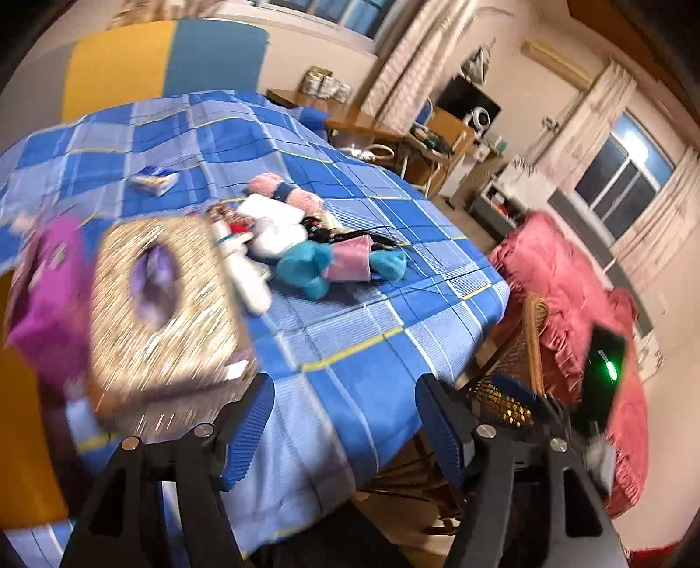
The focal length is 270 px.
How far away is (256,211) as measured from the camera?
383 mm

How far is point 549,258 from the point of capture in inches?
38.60

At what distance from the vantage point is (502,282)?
626 mm

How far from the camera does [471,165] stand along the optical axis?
1.960 m

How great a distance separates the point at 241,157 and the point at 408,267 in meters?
0.431

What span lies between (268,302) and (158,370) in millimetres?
174

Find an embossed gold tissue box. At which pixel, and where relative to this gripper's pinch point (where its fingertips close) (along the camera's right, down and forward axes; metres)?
[162, 306], offset (-0.120, -0.034, 0.020)

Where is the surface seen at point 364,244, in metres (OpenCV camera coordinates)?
(0.024, -0.069, 0.304)

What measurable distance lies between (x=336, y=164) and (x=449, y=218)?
179.7 centimetres

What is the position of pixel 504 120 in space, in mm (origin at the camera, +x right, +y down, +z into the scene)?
(1638, -1886, 1890)

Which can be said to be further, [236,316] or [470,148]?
[470,148]

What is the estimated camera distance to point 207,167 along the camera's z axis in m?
0.426

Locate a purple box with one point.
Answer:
(53, 297)

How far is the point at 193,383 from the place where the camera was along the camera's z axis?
0.140 meters

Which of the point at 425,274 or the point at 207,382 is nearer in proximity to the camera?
the point at 207,382

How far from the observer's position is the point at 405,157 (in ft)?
5.369

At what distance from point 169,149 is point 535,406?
77.0 centimetres

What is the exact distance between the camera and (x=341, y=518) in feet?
0.790

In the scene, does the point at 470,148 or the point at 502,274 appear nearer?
the point at 502,274

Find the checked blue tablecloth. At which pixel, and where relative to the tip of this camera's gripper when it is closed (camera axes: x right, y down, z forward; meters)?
(350, 332), offset (0.009, 0.000, 0.202)
